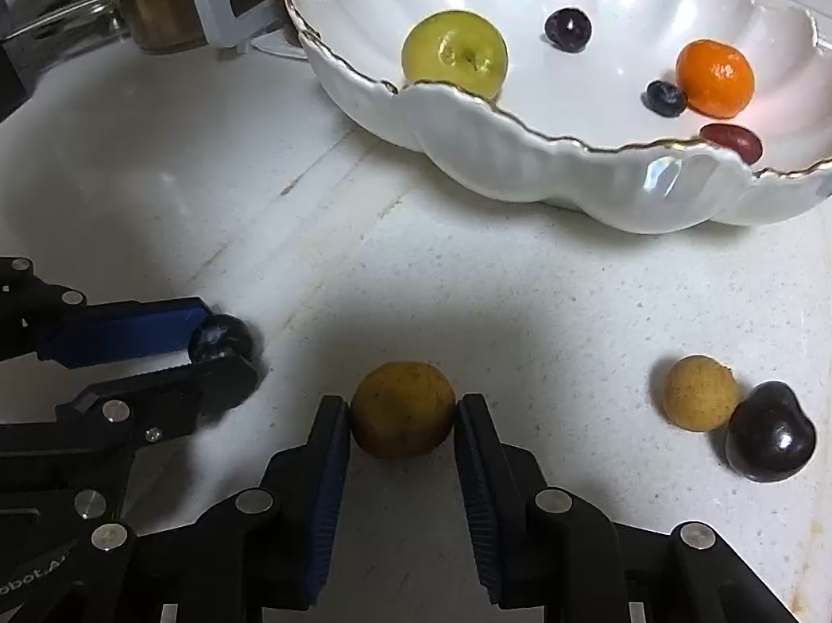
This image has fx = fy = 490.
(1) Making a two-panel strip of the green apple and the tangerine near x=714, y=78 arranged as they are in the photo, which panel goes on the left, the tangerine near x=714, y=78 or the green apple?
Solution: The green apple
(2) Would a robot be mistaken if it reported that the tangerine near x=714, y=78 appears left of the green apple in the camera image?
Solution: Yes
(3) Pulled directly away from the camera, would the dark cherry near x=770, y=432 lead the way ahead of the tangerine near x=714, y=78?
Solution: No
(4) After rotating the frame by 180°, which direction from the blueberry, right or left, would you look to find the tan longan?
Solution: Right
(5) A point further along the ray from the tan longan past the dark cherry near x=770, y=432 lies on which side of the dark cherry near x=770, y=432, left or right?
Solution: Right
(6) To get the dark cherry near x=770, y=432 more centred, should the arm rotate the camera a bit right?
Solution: Yes
